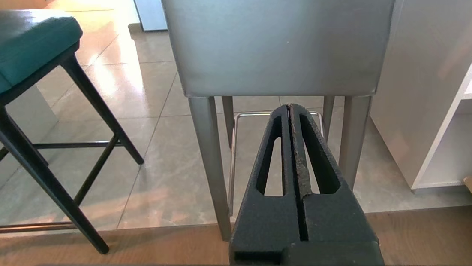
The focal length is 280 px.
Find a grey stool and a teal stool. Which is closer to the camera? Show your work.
Grey stool: pixel (279, 27), depth ≈ 44.6 cm
Teal stool: pixel (35, 35), depth ≈ 62.8 cm
Compare the depths: 44.6 < 62.8
Closer to the camera: grey stool
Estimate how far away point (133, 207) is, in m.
0.955
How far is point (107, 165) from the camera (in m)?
1.107
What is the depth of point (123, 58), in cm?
184.2
